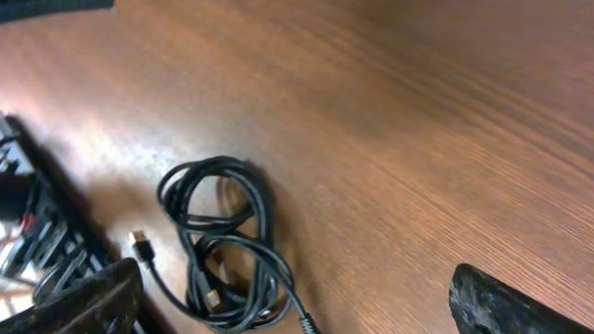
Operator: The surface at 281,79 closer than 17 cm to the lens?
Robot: no
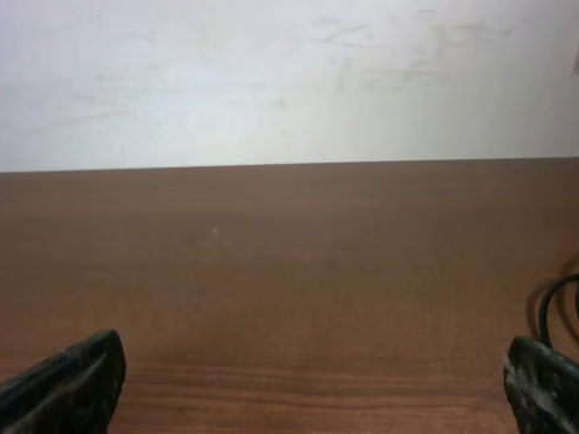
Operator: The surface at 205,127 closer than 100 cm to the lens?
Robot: yes
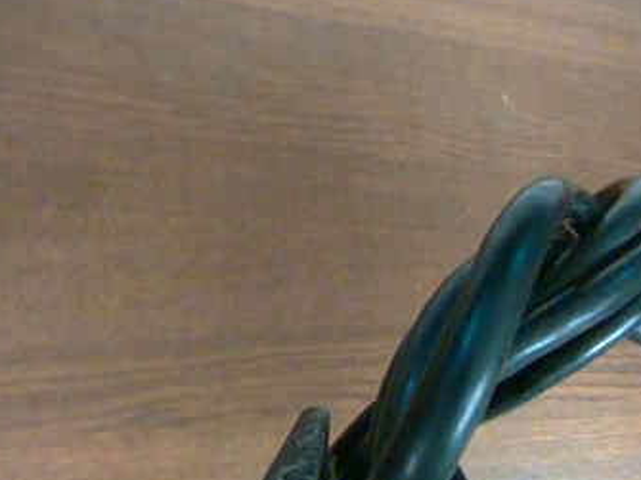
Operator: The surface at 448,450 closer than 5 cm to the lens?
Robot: no
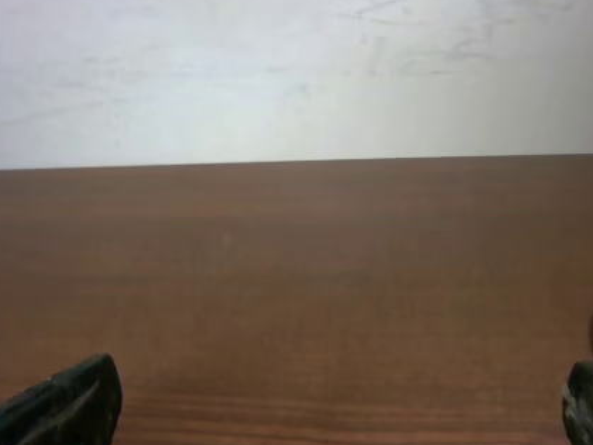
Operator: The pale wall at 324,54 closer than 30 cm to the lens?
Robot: no
